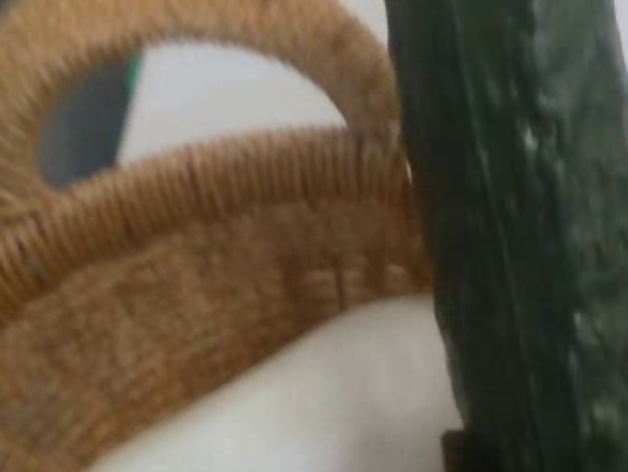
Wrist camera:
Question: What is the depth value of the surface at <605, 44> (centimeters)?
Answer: 15.5 centimeters

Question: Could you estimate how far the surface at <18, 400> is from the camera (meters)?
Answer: 0.310 meters

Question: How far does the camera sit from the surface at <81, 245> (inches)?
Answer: 11.7 inches

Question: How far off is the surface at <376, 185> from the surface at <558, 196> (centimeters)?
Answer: 14.0 centimeters

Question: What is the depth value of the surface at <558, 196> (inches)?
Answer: 5.9 inches

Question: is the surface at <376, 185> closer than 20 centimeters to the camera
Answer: no

